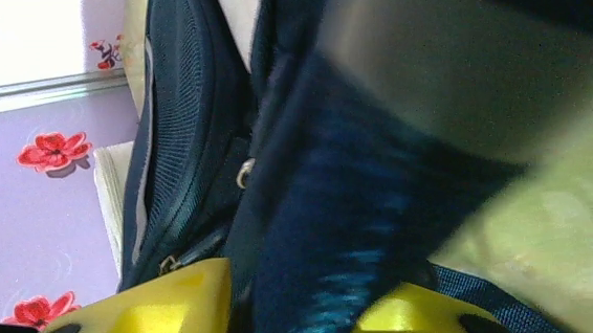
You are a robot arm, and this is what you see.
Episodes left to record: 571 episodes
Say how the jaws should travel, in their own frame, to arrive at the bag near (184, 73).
3.8 cm left, 0.9 cm up and 11.5 cm forward.
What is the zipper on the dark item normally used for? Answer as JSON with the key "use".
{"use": "opening and closing a compartment"}
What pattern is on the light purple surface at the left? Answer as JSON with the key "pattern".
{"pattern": "red flowers"}
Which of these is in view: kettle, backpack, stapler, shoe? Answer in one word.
Backpack
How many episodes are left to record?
There are 571 episodes left to record.
